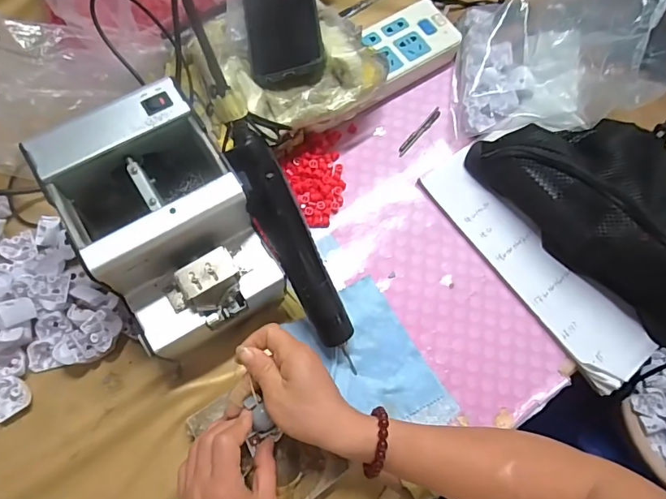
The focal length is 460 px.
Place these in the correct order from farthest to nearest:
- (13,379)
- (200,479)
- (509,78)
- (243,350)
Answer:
(509,78), (13,379), (243,350), (200,479)

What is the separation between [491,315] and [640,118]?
35.1cm

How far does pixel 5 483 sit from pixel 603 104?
69.9cm

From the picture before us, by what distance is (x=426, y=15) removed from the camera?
23.32 inches

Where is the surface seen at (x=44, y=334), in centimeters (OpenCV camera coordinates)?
(-27.5, 8.1, 43.0)

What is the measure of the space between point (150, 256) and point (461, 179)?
357mm

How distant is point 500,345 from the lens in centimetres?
47.6

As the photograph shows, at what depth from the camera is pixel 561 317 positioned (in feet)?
1.590

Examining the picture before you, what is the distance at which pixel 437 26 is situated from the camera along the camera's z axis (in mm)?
589

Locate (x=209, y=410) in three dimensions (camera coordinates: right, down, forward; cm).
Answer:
(-11.0, 14.4, 40.5)

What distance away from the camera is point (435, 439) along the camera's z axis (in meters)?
0.339

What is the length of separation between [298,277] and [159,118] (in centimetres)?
17.3

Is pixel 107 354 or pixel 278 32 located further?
pixel 278 32

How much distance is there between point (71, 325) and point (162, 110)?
0.223m

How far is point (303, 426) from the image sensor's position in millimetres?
335

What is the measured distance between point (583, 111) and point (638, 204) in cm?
14.9

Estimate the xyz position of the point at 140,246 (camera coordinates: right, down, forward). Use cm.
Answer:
(-13.9, -0.2, 32.8)

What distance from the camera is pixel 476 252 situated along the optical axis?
507 millimetres

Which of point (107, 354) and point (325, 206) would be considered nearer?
point (107, 354)

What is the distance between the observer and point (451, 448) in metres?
0.335

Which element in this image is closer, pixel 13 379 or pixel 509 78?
pixel 13 379

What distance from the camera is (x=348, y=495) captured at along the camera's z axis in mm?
417

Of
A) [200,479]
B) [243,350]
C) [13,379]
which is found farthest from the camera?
[13,379]
